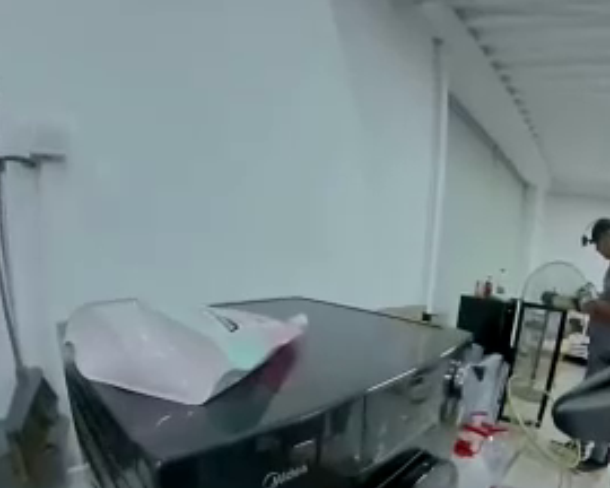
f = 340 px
[request] depth from camera for the spot at (172,166)
Tell me briefly.
[reply] Along the camera's viewing axis, the spot at (172,166) is 96.8 centimetres out.
[request] Quick sanity check: the spot at (98,161) more than 200 centimetres out from the camera? True or false?
[reply] False
[request] Distance between the spot at (520,394) and the spot at (46,211) please
Tell me briefly.
[reply] Measured point to point, the spot at (520,394) and the spot at (46,211) are 400.2 centimetres apart.
[request] Would the spot at (10,380) be farther from the viewpoint than the spot at (186,114)? True or false?
[reply] False
[request] I want to know how far the spot at (98,161) is from the spot at (186,114). Tell me briefly.
[reply] Going straight from the spot at (98,161) to the spot at (186,114) covers 30.0 centimetres.
